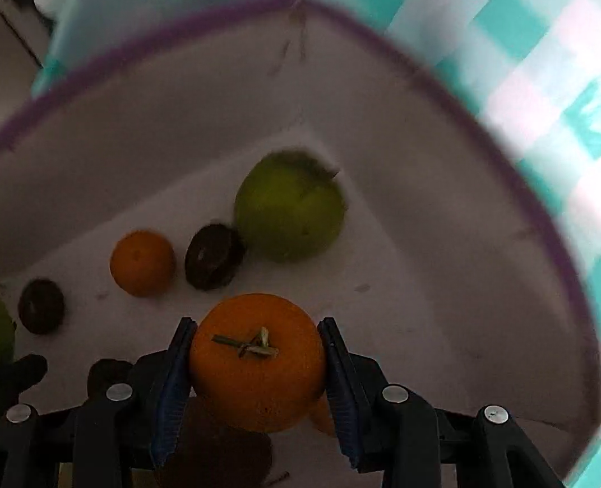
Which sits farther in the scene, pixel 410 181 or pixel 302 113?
pixel 302 113

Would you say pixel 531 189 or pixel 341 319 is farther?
pixel 341 319

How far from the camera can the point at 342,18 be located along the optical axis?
0.14m

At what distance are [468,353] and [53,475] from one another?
0.21 metres

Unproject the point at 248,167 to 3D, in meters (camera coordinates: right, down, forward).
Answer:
(-0.037, -0.056, 0.246)

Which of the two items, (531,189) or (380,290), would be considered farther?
(380,290)

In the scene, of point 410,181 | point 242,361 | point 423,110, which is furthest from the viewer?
point 410,181

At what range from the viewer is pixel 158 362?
91mm

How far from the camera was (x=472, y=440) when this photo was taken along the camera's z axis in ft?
0.22

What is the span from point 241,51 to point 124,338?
0.20 meters

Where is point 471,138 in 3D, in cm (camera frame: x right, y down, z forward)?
(7.2, -4.3, 12.6)

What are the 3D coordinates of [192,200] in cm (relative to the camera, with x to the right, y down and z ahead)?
(-7.7, -3.1, 23.8)

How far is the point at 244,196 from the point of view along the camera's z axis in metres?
0.18

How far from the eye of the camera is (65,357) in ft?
0.66

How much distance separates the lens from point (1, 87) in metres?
0.38

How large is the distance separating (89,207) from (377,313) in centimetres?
20.6

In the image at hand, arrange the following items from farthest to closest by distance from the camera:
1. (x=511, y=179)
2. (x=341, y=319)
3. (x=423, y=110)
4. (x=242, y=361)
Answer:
(x=341, y=319)
(x=423, y=110)
(x=511, y=179)
(x=242, y=361)

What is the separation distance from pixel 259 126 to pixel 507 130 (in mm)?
214

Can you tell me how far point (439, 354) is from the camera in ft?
0.67

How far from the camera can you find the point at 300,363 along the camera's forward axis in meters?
0.10

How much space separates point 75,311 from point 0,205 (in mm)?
98

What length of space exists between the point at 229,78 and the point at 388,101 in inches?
3.50

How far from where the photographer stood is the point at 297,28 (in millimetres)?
161
